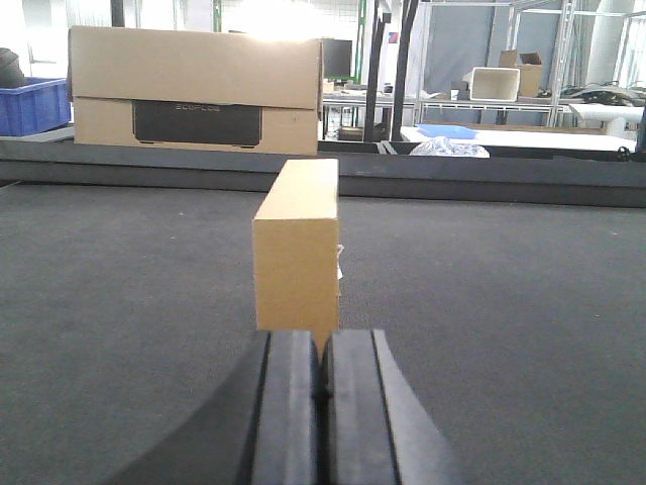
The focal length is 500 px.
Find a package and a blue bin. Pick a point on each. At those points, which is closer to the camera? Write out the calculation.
Package: pixel (151, 88), depth ≈ 94.9 cm
Blue bin: pixel (34, 108), depth ≈ 166.1 cm
Depths: 94.9 < 166.1
Closer to the camera: package
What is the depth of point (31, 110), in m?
1.644
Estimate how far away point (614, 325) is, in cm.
51.1
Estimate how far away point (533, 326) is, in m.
0.501
